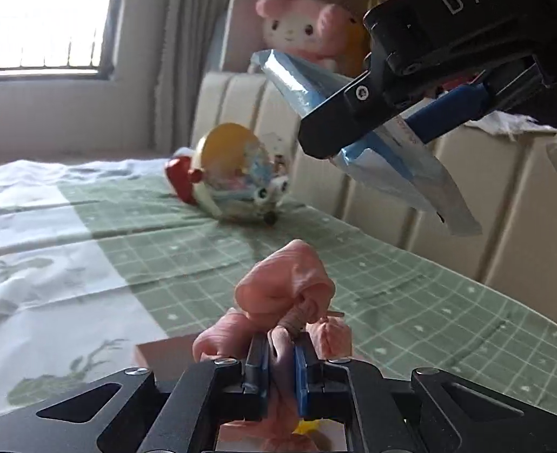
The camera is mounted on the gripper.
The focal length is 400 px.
The pink soft toy at pixel <285, 294> lies at roughly 5in from the camera.
The vector from the spot at pixel <344, 392> to the spot at pixel <556, 219> has a length of 27in.
Straight-line distance, the pink soft toy at pixel <285, 294> to the spot at pixel <116, 362>: 14in.
In terms of distance to the camera, between the spot at pixel <120, 234> and the spot at pixel <116, 362> the larger belongs to the spot at pixel <120, 234>.
